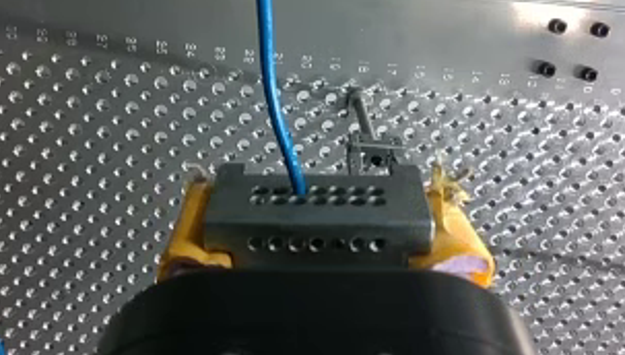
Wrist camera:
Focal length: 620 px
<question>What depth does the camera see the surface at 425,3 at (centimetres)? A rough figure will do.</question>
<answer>44 cm.</answer>
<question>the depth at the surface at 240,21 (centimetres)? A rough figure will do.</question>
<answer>44 cm.</answer>
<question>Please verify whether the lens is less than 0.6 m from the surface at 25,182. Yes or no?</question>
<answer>Yes.</answer>
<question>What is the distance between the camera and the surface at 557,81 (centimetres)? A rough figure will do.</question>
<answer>48 cm.</answer>
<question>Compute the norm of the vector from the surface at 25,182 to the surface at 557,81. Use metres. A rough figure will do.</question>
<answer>0.42 m.</answer>
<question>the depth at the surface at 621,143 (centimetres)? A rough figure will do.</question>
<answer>50 cm.</answer>
